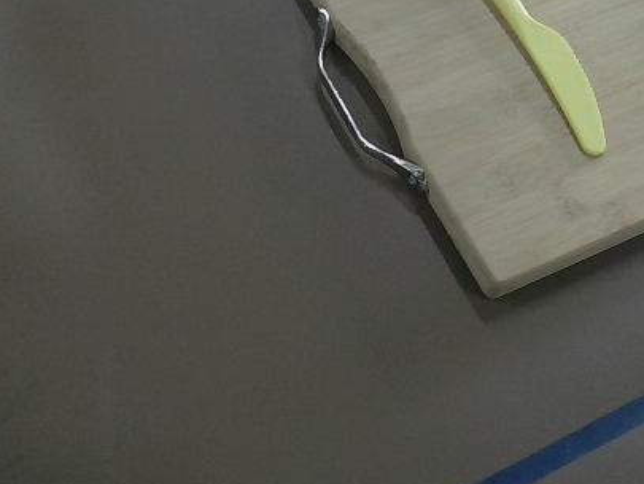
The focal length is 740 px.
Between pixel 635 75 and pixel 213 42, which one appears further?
pixel 213 42

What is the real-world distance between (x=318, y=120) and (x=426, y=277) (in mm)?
99

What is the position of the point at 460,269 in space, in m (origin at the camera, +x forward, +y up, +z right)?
(0.335, -0.013, 0.063)

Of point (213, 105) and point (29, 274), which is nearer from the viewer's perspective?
point (29, 274)

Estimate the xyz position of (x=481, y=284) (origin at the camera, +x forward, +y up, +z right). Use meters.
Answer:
(0.325, -0.019, 0.071)

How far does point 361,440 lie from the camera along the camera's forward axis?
0.303m

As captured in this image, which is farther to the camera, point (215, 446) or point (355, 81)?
point (355, 81)

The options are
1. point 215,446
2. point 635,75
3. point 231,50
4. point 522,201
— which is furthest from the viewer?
point 231,50

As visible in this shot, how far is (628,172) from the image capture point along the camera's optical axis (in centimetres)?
33.8

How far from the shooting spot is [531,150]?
1.128 ft

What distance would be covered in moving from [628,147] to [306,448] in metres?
0.204

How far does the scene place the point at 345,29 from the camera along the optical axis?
37.8 centimetres

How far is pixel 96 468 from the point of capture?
0.984 ft

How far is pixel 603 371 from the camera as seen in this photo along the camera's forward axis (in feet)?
1.028

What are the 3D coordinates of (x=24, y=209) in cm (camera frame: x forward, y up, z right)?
(35.1, 1.5, -13.7)

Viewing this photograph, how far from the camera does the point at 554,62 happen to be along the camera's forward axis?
0.362 meters

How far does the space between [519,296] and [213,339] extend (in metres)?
0.137

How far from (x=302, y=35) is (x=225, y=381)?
0.622ft

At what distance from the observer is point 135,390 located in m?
0.314

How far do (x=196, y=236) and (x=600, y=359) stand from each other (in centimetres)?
18.9

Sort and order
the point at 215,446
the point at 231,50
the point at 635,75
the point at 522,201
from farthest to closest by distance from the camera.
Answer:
the point at 231,50, the point at 635,75, the point at 522,201, the point at 215,446

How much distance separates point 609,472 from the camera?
29.5cm

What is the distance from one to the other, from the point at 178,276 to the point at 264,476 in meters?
0.096
